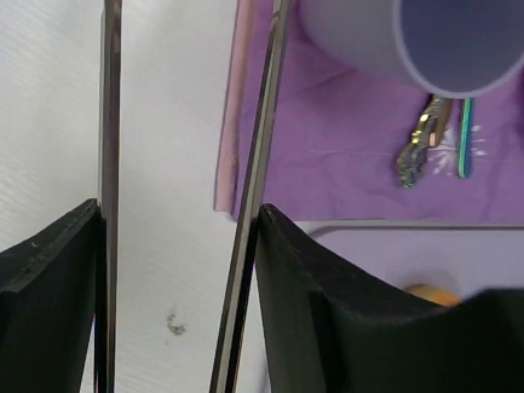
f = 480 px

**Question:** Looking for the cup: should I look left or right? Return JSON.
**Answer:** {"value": "right"}

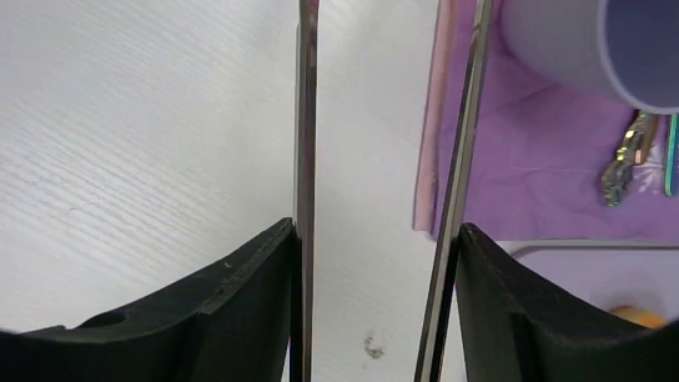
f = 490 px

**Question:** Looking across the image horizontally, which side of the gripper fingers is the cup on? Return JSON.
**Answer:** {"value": "right"}

